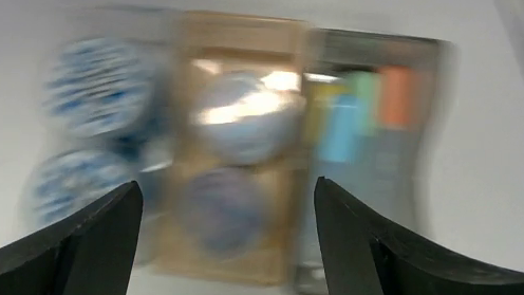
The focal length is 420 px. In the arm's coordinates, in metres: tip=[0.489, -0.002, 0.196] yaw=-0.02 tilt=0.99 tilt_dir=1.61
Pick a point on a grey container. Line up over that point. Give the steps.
Grey container: pixel (382, 180)
Where the gripper would land: (251, 185)
Gap right in the picture ≈ 0.083 m
Gap up in the picture ≈ 0.003 m
Picture right, in the arm's axes = (cos(yaw), sin(yaw)) = (cos(-0.02), sin(-0.02)) = (1.000, -0.020)
Picture up, in the arm's axes = (-sin(yaw), cos(yaw)) = (0.020, 1.000)
Move = gap right × picture right + gap up × picture up = 0.083 × (1.000, -0.020) + 0.003 × (0.020, 1.000) = (0.083, 0.001) m
Target = tip + move = (0.489, -0.002) + (0.083, 0.001) = (0.572, -0.001) m
Distance to move = √(0.083² + 0.001²) = 0.083 m
Lined up to begin with (within 0.02 m)? 0.083 ≥ 0.02, so no
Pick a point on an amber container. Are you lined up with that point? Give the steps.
Amber container: pixel (230, 263)
Where the gripper would land: (251, 185)
Gap right in the picture ≈ -0.013 m
Gap up in the picture ≈ -0.047 m
Picture right, in the arm's axes = (cos(yaw), sin(yaw)) = (cos(-0.02), sin(-0.02)) = (1.000, -0.020)
Picture up, in the arm's axes = (-sin(yaw), cos(yaw)) = (0.020, 1.000)
Move = gap right × picture right + gap up × picture up = -0.013 × (1.000, -0.020) + (-0.047) × (0.020, 1.000) = (-0.014, -0.047) m
Target = tip + move = (0.489, -0.002) + (-0.014, -0.047) = (0.475, -0.049) m
Distance to move = √((-0.014)² + (-0.047)²) = 0.049 m
Lined up (within 0.02 m)? 0.049 ≥ 0.02, so no
